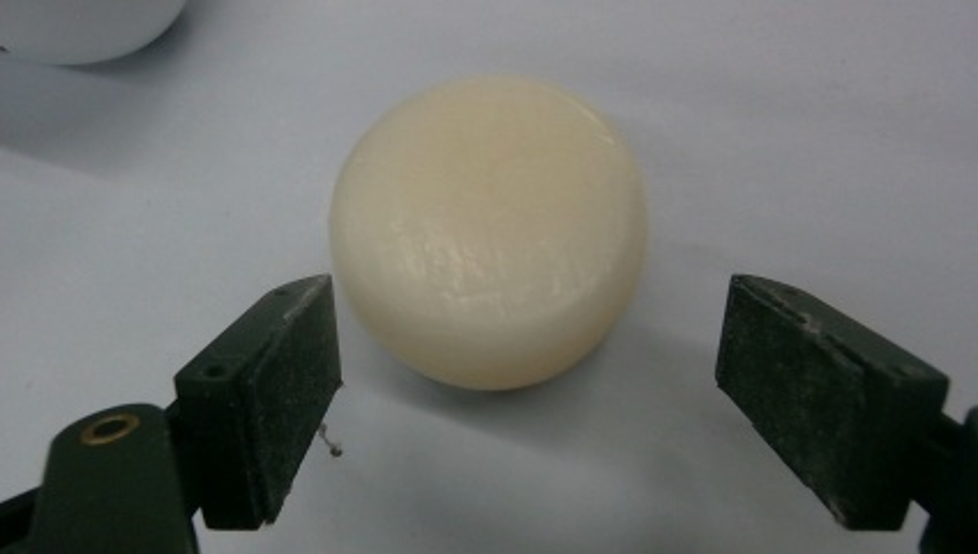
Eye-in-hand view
Q1. Edge to edge, how wide is the soap bar at column 487, row 208, in centimeters? Format: JSON
A1. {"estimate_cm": 6}

